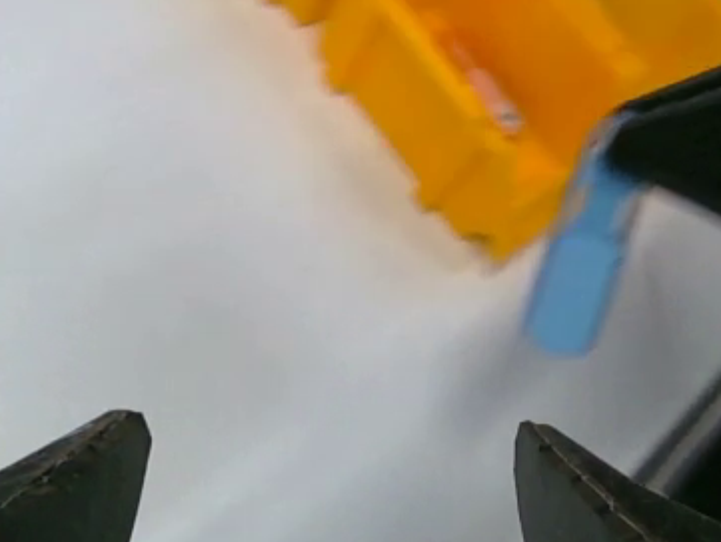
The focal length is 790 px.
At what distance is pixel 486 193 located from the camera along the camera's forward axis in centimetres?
41.6

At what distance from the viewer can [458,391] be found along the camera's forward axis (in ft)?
1.350

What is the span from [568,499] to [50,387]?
0.285m

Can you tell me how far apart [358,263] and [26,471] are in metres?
0.321

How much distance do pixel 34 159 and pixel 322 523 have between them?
0.735ft

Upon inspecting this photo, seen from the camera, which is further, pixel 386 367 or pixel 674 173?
pixel 386 367

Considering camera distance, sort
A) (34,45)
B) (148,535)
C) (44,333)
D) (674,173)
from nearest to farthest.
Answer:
(674,173)
(148,535)
(44,333)
(34,45)

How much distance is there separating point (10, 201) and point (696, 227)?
0.425 meters

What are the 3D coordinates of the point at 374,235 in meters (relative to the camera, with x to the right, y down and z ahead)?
(0.008, -0.019, 0.438)

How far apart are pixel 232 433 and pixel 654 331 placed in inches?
10.66

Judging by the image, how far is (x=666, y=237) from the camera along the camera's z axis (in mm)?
521

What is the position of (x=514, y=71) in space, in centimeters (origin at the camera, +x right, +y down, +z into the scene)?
(9.6, -12.3, 50.2)

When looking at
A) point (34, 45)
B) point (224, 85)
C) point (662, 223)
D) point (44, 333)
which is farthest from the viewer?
point (662, 223)

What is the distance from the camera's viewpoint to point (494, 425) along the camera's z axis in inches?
16.16

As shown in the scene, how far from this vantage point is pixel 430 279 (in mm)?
438

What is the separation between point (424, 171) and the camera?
45.1 cm

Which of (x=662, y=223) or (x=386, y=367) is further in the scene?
(x=662, y=223)

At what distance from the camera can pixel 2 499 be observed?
3.80 inches

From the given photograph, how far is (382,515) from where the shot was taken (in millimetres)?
366

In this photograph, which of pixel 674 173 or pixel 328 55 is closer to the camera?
pixel 674 173

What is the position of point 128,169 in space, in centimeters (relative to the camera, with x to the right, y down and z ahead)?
(-11.7, -5.1, 40.3)

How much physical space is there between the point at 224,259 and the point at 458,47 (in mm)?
222

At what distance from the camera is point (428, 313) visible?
16.81 inches
